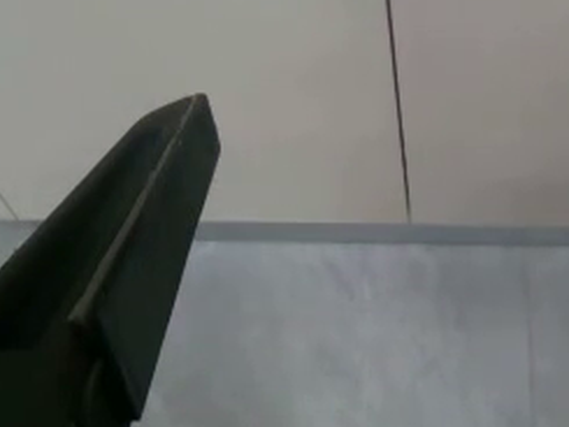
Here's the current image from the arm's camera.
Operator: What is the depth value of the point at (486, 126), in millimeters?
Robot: 602
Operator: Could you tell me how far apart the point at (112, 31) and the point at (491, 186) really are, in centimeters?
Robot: 34.0
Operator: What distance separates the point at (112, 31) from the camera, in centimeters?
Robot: 57.9
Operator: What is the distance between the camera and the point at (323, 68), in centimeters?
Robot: 57.6
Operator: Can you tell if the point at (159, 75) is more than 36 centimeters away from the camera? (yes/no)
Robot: Yes.
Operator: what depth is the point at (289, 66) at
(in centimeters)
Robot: 58.0
